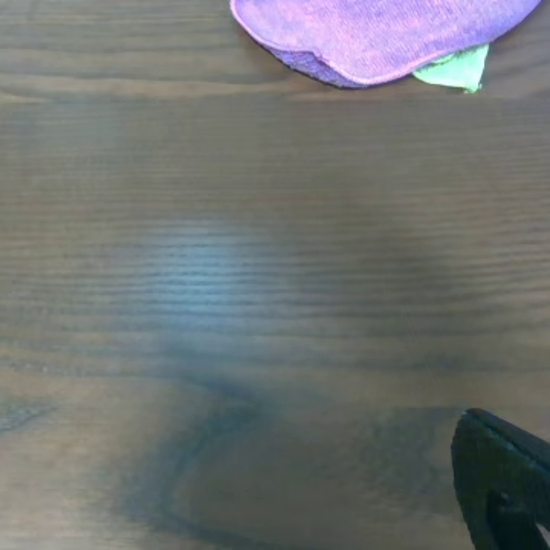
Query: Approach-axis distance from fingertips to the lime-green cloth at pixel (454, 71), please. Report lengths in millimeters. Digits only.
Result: 246
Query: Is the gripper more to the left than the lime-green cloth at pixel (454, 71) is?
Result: yes
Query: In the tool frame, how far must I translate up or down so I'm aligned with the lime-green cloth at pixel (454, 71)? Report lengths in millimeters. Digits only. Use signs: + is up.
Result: 59
